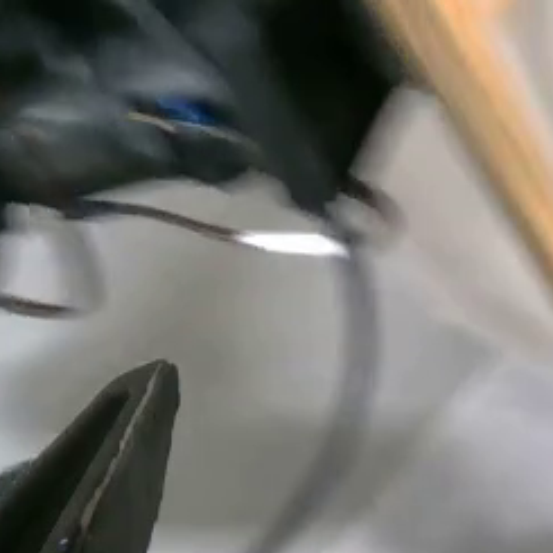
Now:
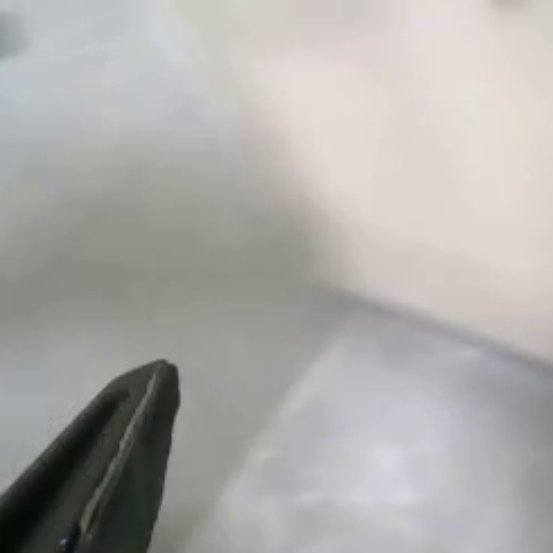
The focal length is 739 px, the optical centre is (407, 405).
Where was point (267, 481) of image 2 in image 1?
[391, 523]
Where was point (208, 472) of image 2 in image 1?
[329, 511]
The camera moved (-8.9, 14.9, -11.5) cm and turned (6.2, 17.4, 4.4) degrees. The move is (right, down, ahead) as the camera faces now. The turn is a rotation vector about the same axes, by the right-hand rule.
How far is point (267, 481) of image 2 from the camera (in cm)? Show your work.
Match in image 1: (391, 523)
Lens distortion: small
Corrected for the turn = (391, 523) rotated by (-6.2, -17.4, -4.4) degrees = (168, 626)
Parallax in y = 626 - 481 = 145 px
Pixels from centre = 626 - 405 = 221 px
Depth = (focal length * move down - pixels from centre * move ahead) / parallax = (739 * 14.9 - 221 * (-11.5)) / 145 = (11011.1 - (-2541.5)) / 145 = 13552.6 / 145 = 93.5 cm
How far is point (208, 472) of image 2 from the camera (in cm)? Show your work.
Match in image 1: (329, 511)
Lens distortion: small
Corrected for the turn = (329, 511) rotated by (-6.2, -17.4, -4.4) degrees = (95, 623)
Parallax in y = 623 - 472 = 151 px
Pixels from centre = 623 - 405 = 218 px
Depth = (focal length * move down - pixels from centre * move ahead) / parallax = (739 * 14.9 - 218 * (-11.5)) / 151 = (11011.1 - (-2507)) / 151 = 13518.1 / 151 = 89.5 cm
